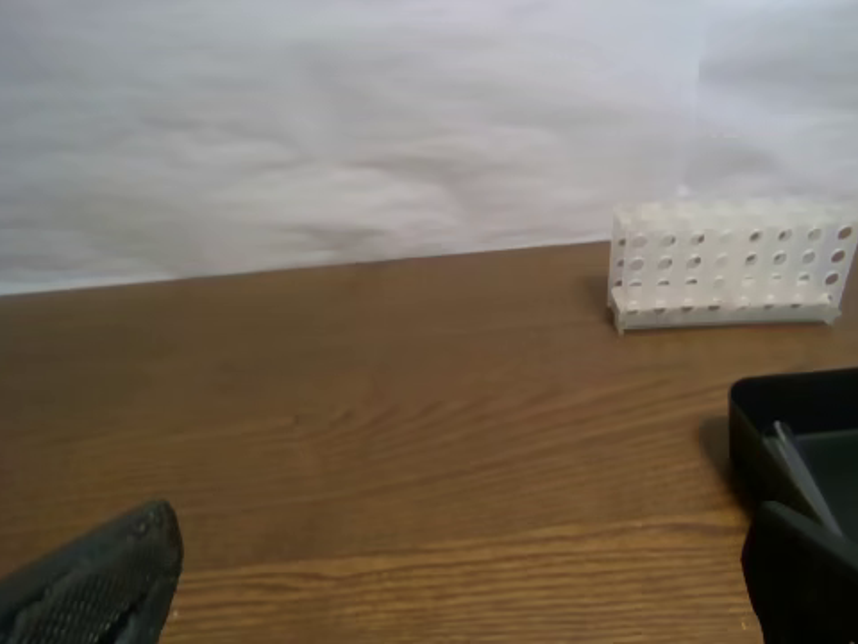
- Estimate the actual length of the translucent white perforated plastic rack at column 739, row 262. [m]
- The span of the translucent white perforated plastic rack at column 739, row 262 along its longest direction is 0.194 metres.
- Does the width of the translucent white perforated plastic rack at column 739, row 262 exceed 0.13 metres? True or false?
- false
- Let me know the depth of the translucent white perforated plastic rack at column 739, row 262. [m]
- Along the camera's viewing axis, the translucent white perforated plastic rack at column 739, row 262 is 0.462 metres out.
